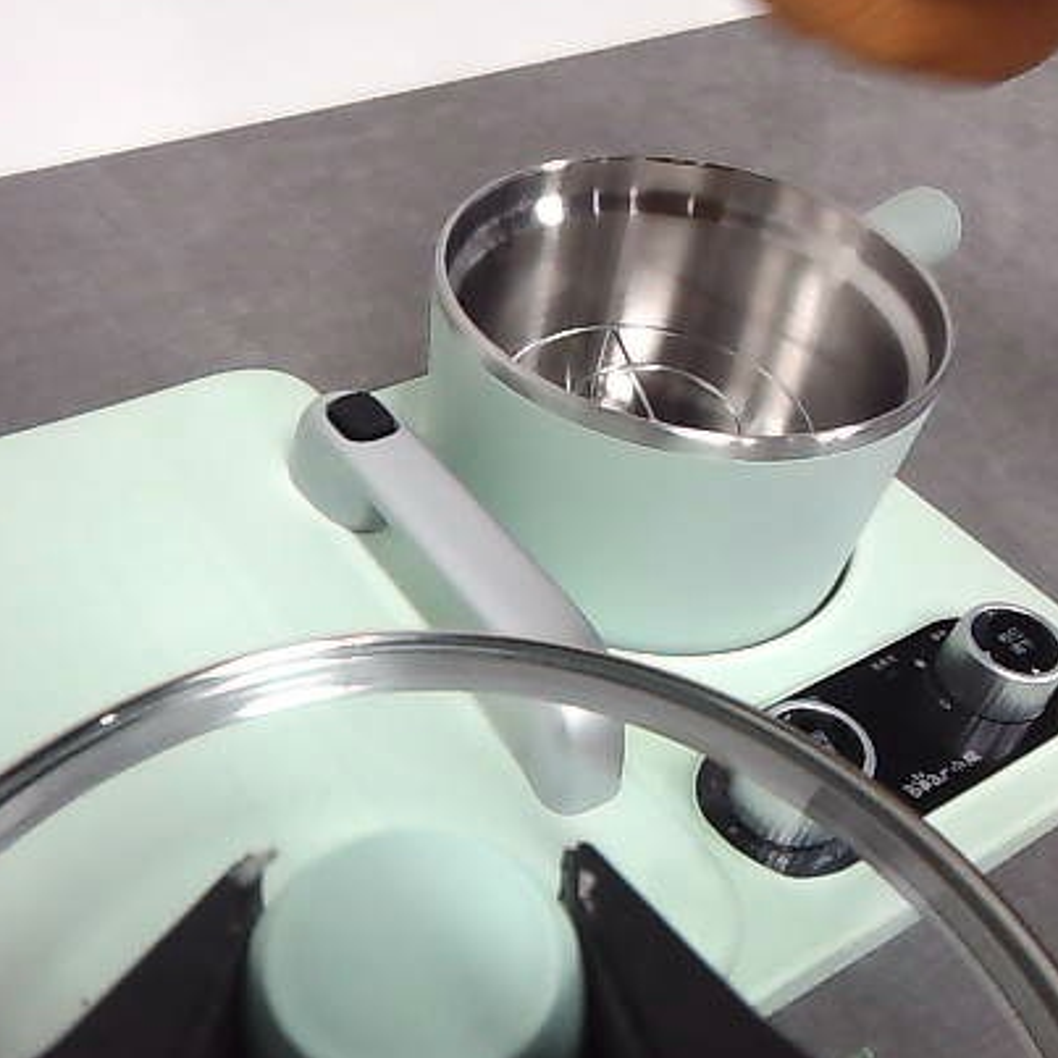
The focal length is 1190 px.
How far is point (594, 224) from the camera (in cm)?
41.6
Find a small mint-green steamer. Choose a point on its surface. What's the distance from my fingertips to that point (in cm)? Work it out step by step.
Where the fingertips would meet: pixel (423, 894), depth ~ 12.3 cm
Small mint-green steamer: pixel (689, 358), depth ~ 43.4 cm
Ahead = object depth - fingertip depth = 43.4 - 12.3 = 31.1 cm
Right of the fingertips ~ 9.9 cm
Down from the fingertips ~ -12.0 cm
Total distance = sqrt(ahead**2 + right**2 + down**2) = sqrt(31.1**2 + 9.9**2 + (-12.0)**2) = 34.8 cm
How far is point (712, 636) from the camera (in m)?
0.370
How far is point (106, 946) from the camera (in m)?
0.259
